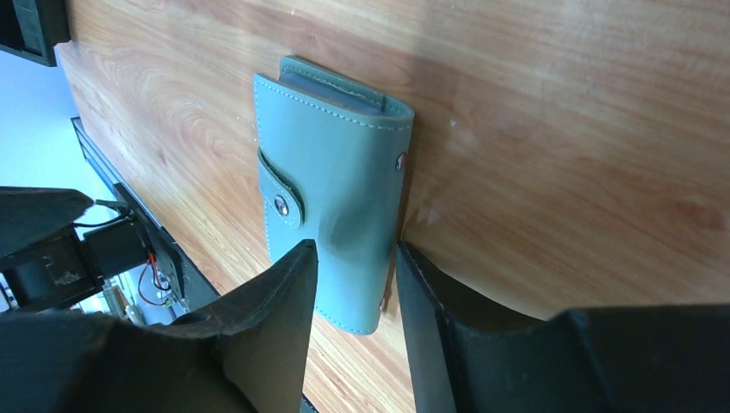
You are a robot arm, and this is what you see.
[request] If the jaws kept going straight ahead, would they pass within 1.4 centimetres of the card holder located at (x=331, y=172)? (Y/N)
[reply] N
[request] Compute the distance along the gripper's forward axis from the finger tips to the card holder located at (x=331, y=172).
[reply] approx. 1.3 centimetres
